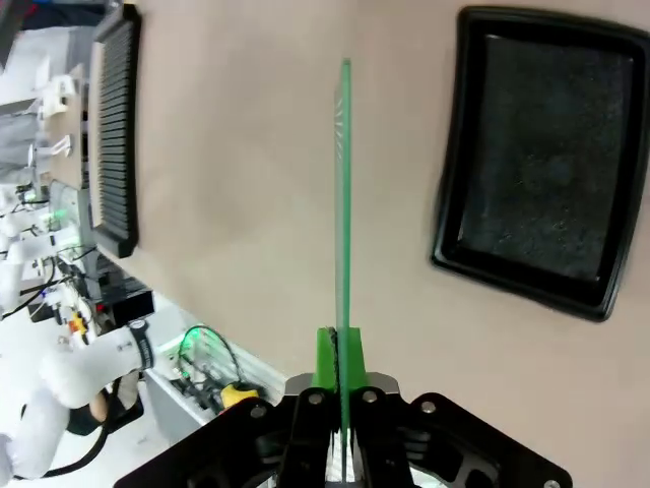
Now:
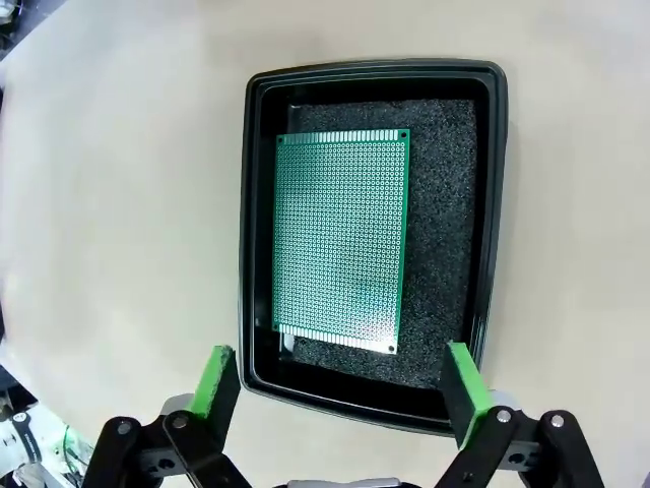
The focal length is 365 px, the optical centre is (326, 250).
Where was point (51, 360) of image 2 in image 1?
[197, 261]
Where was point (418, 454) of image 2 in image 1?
[561, 346]
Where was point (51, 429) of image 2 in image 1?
[170, 335]
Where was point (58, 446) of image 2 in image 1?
[173, 352]
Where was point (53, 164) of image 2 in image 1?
[217, 77]
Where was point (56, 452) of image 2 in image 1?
[170, 358]
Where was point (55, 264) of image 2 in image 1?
[217, 169]
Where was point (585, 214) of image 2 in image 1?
out of view
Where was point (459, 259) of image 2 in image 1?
[615, 174]
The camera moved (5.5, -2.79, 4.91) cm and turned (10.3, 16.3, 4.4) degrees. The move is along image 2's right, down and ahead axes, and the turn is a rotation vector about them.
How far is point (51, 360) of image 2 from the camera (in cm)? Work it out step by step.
In image 1: (197, 261)
Lens distortion: too large to triangulate
Estimated depth ≈ 38.1 cm
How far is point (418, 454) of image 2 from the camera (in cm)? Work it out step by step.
In image 1: (561, 346)
Lens distortion: too large to triangulate
Estimated depth ≈ 20.8 cm
